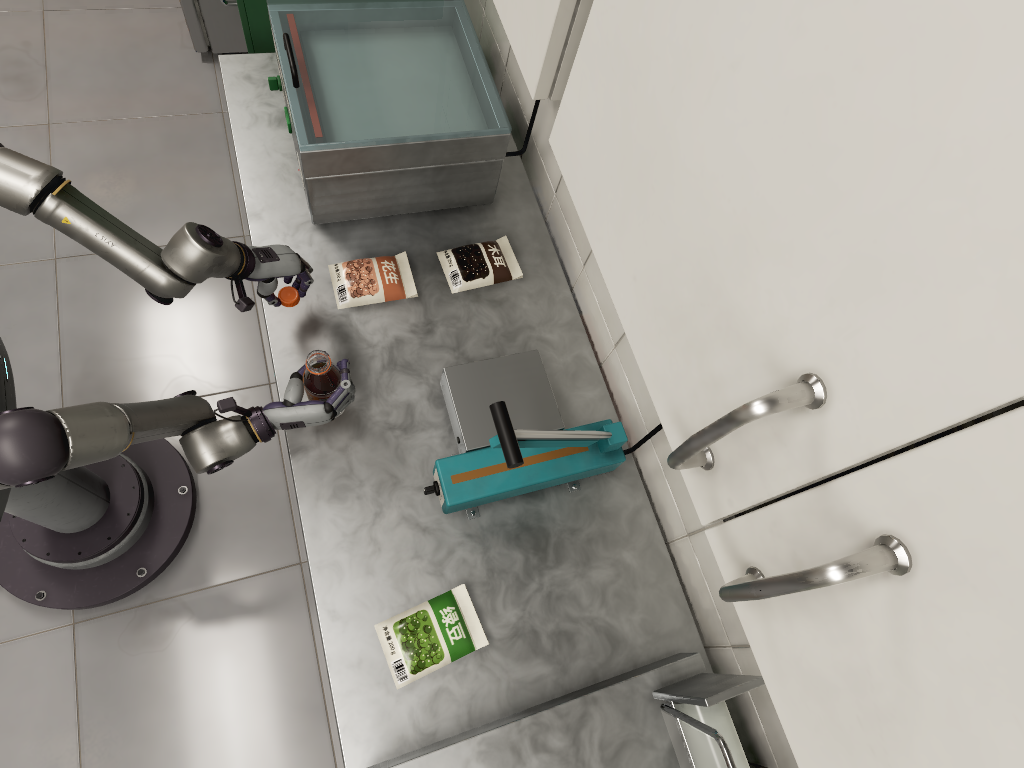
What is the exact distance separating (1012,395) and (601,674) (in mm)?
1000

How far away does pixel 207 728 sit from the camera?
1.67 meters

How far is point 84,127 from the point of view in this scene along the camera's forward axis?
7.642 feet

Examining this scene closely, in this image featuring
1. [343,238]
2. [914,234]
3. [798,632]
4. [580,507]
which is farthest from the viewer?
[343,238]

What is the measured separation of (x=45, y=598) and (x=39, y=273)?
1.08 meters

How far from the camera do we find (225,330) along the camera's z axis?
212.0cm

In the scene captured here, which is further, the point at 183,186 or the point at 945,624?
the point at 183,186

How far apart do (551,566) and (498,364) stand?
0.40m

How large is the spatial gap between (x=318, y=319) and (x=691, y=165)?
1.00 metres

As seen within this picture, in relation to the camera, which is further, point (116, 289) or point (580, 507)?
point (116, 289)

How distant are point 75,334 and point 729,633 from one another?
6.928 feet

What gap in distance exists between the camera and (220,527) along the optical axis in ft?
6.14

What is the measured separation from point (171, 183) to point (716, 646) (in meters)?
2.35

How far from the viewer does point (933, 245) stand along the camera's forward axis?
266mm

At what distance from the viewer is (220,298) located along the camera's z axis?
216.2 centimetres

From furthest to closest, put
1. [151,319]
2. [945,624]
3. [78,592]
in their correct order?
[151,319] > [78,592] > [945,624]

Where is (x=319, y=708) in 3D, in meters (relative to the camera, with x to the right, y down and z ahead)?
(-0.538, 0.907, 1.734)

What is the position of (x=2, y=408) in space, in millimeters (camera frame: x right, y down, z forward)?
(-936, 45, 1141)

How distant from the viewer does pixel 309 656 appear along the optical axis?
1780mm

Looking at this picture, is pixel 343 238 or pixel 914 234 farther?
pixel 343 238

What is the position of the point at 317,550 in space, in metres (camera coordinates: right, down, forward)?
(-0.344, 0.294, 1.097)

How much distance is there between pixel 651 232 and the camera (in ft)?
1.56

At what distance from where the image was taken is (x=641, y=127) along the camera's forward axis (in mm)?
460
